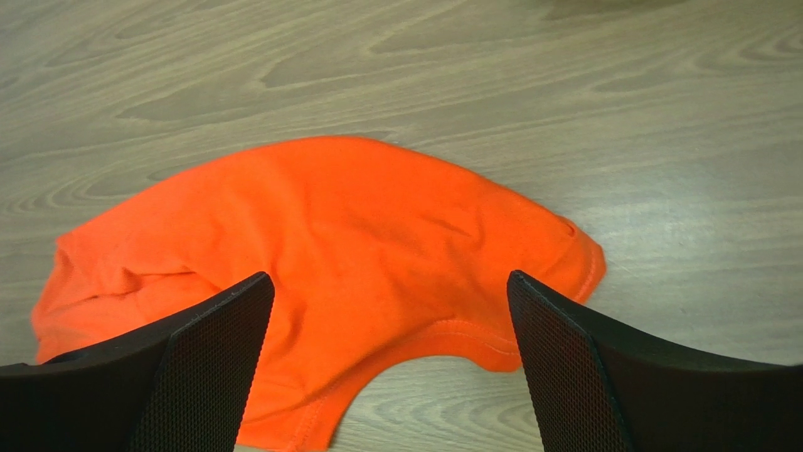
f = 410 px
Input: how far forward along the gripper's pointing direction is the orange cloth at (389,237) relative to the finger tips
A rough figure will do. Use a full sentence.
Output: The gripper's remaining advance to be level with the orange cloth is 4 inches.
